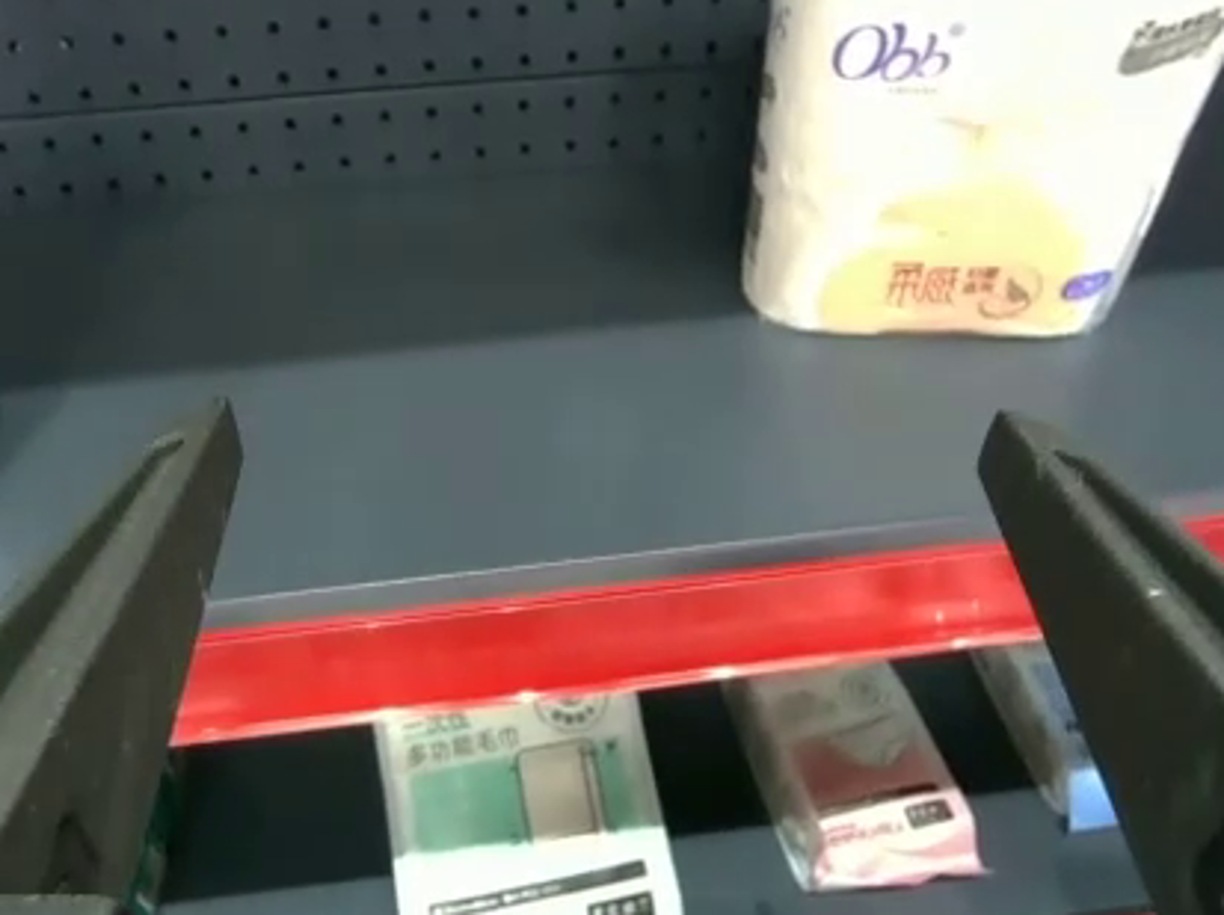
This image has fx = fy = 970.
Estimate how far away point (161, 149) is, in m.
0.507
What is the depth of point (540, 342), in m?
0.420
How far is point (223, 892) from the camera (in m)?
0.661
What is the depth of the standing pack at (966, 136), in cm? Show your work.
Real span ≈ 15.3 cm
Opposite edges: (757, 136), (1186, 136)
Span in the image = 1186 − 757 = 429 px
Distance = focal length × real span ÷ span in the image = 970 × 15.3 ÷ 429 = 34.6 cm
